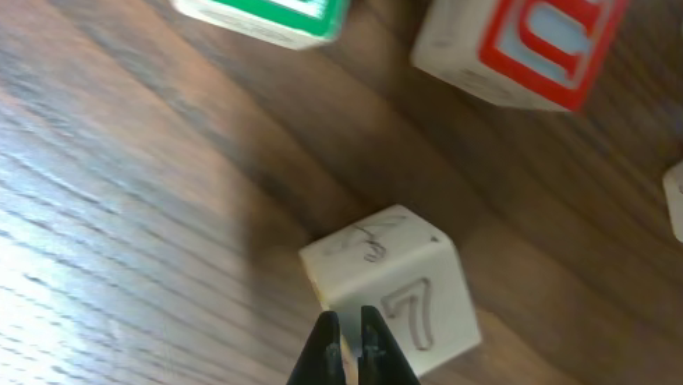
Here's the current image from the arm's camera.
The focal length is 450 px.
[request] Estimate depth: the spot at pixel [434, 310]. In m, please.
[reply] About 0.102 metres
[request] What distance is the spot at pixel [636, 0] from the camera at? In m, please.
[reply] About 0.135 metres
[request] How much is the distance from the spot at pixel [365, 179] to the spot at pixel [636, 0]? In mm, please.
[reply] About 99 millimetres
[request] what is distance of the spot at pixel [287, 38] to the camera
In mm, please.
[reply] About 91 millimetres
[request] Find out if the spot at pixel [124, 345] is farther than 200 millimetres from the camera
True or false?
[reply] False
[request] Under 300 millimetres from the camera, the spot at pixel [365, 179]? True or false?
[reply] True
